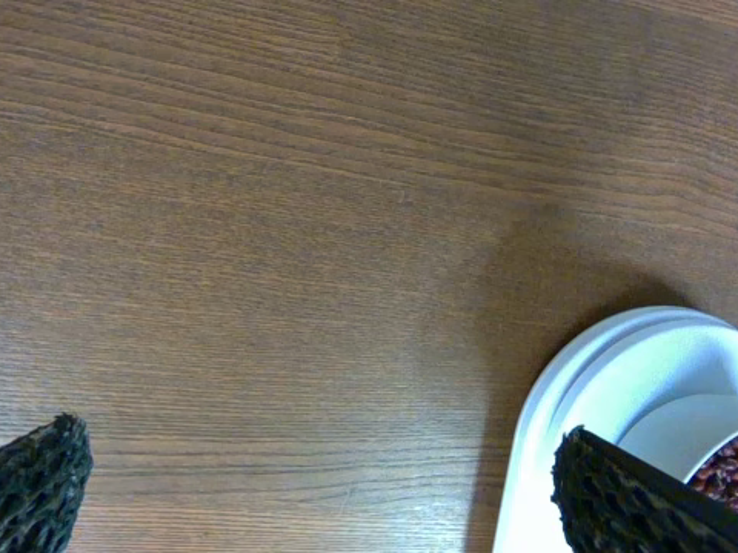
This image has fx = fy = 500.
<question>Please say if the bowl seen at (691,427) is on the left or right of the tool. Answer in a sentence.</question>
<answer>With the gripper as reference, the bowl seen at (691,427) sits to the right.</answer>
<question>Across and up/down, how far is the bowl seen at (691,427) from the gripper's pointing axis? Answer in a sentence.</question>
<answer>Aligning the claw with the bowl seen at (691,427) in the gripper frame takes 0.153 meters to the right and 0.077 meters down.</answer>
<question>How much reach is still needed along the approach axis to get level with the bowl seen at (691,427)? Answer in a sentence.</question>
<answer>The forward offset of the bowl seen at (691,427) from the gripper's fingertips along the approach axis is 0.090 meters.</answer>
